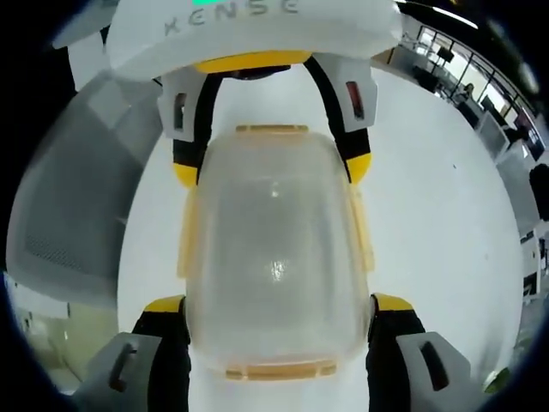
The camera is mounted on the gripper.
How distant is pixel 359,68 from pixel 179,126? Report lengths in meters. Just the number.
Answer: 0.112
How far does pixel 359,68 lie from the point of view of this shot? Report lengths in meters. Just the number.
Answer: 0.062
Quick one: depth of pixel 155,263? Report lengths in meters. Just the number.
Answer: 0.163
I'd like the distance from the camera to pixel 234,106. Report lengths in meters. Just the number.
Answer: 0.274
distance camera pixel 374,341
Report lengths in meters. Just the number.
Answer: 0.065
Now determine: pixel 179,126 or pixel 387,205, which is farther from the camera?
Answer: pixel 387,205
